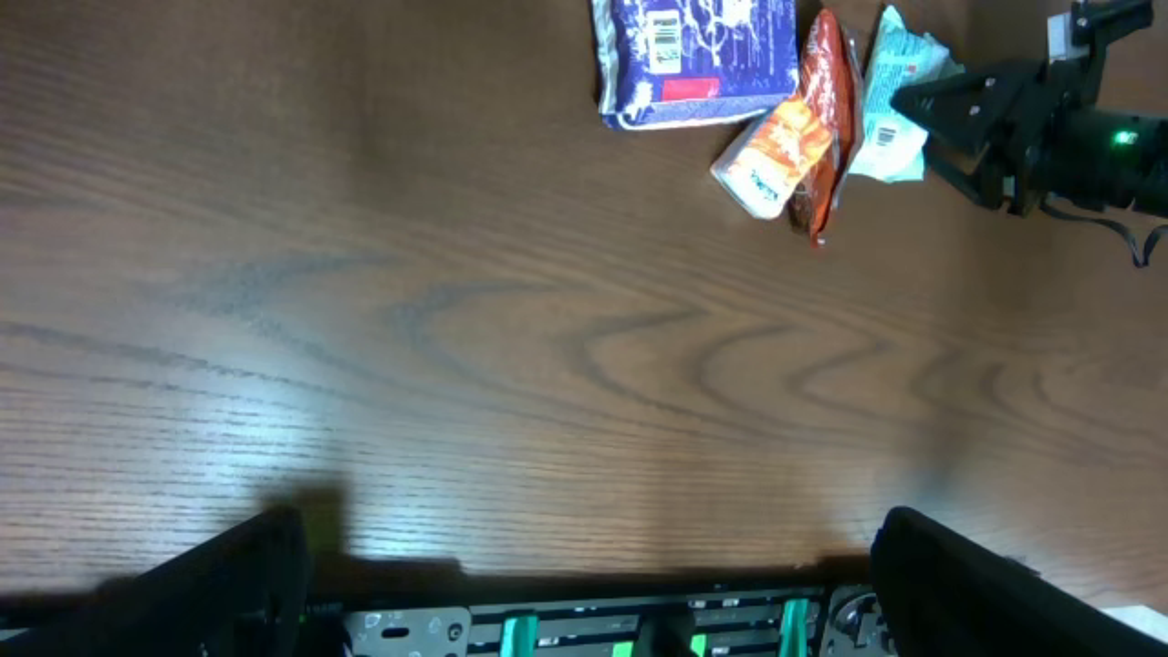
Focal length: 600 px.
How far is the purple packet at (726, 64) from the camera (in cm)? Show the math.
Physical span ≈ 12.4 cm
Edges: (601, 64), (796, 64)
Span in the image = 796 - 601 = 195 px
Distance = focal length × physical span / span in the image = 600 × 12.4 / 195 = 38.2 cm
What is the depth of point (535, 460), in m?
0.397
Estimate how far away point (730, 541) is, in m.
0.476
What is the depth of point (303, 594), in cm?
9.5
